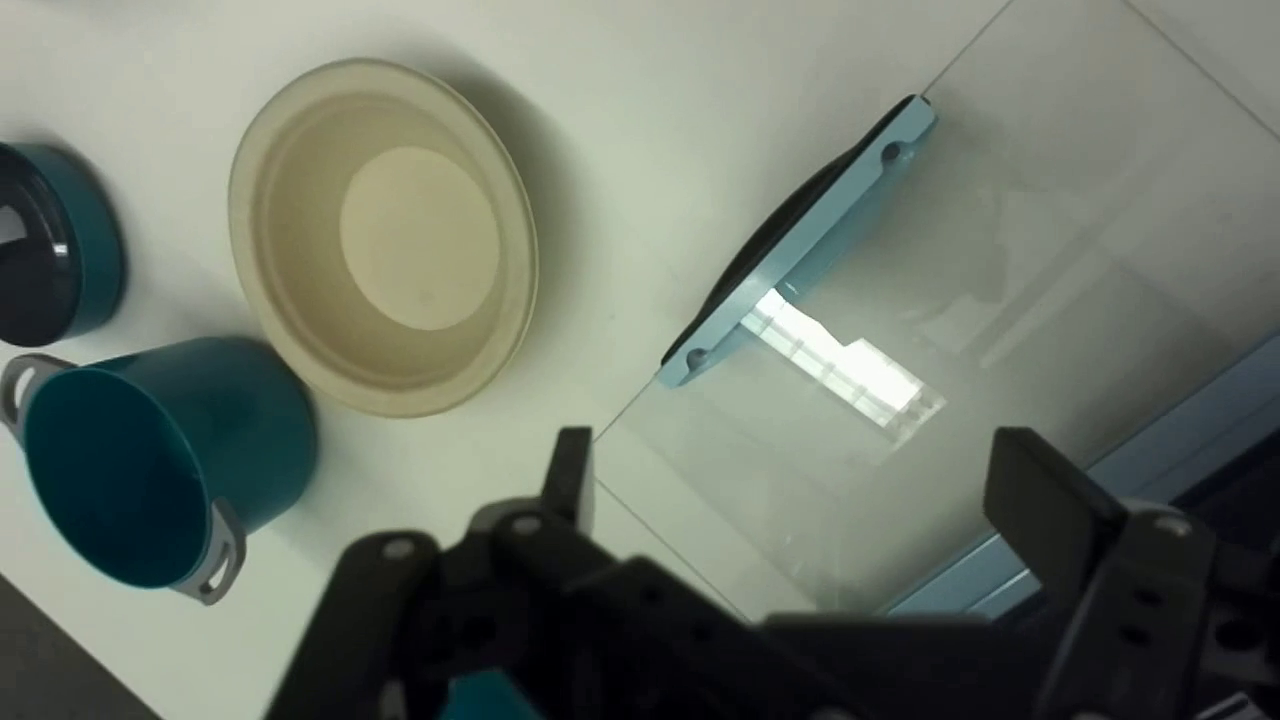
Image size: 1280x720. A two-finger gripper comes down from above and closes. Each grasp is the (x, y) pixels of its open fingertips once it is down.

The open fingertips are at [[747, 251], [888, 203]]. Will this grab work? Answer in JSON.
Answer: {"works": false, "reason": "finger_hits_object"}

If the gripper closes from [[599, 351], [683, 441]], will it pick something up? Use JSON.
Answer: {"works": false, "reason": "misses"}

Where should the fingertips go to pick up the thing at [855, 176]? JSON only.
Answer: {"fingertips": [[752, 219], [829, 291]]}

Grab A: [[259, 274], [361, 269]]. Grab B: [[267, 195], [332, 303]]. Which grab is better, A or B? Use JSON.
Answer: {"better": "A", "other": "finger_hits_object"}

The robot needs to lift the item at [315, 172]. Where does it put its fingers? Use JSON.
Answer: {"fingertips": [[358, 46], [387, 160]]}

